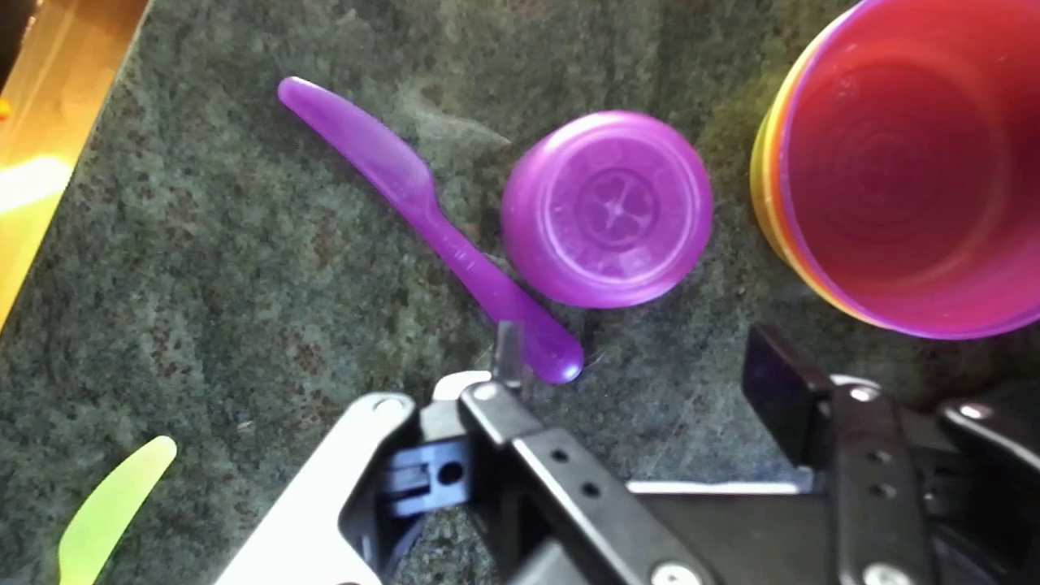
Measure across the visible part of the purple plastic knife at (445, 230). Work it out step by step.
Physical size ≈ 16.8 cm
Opposite edges: (304, 79), (579, 373)
Size in the image = √((579 − 304)² + (373 − 79)²) = 403 px
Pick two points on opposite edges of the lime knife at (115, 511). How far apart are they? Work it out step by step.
Physical size ≈ 2.1 cm
Opposite edges: (90, 495), (130, 520)
Size in the image = √((130 − 90)² + (520 − 495)²) = 47 px
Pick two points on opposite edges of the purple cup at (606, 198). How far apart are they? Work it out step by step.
Physical size ≈ 5.7 cm
Opposite edges: (606, 111), (606, 308)
Size in the image = 308 − 111 = 197 px
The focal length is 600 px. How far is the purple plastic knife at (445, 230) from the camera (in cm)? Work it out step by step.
Distance = focal length × physical size / size in the image = 600 × 16.8 / 403 = 25.0 cm
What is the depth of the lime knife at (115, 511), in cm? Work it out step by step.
Distance = focal length × physical size / size in the image = 600 × 2.1 / 47 = 26.8 cm
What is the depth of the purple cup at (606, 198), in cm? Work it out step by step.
Distance = focal length × physical size / size in the image = 600 × 5.7 / 197 = 17.4 cm
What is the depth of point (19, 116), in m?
1.16
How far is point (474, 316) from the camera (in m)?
0.26
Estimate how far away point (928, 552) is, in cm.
7.4
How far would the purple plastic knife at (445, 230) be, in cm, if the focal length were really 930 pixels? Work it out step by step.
Distance = focal length × physical size / size in the image = 930 × 16.8 / 403 = 38.8 cm
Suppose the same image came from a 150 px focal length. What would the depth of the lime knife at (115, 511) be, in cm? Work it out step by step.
Distance = focal length × physical size / size in the image = 150 × 2.1 / 47 = 6.7 cm
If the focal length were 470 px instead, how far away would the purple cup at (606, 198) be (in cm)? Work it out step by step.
Distance = focal length × physical size / size in the image = 470 × 5.7 / 197 = 13.6 cm
